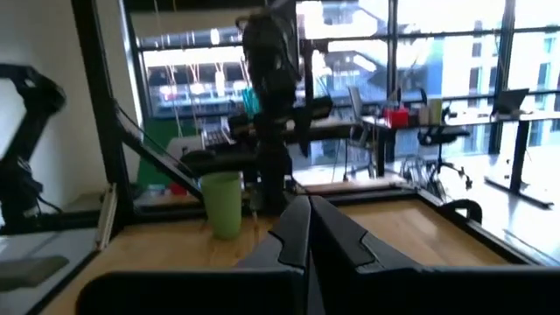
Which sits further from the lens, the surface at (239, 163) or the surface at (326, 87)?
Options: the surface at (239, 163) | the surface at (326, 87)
the surface at (326, 87)
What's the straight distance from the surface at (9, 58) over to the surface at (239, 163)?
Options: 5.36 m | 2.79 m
2.79 m
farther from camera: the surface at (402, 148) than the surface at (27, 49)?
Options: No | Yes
Yes
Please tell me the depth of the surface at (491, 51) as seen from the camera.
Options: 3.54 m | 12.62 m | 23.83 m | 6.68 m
3.54 m
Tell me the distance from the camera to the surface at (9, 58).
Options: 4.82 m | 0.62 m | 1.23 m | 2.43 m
2.43 m
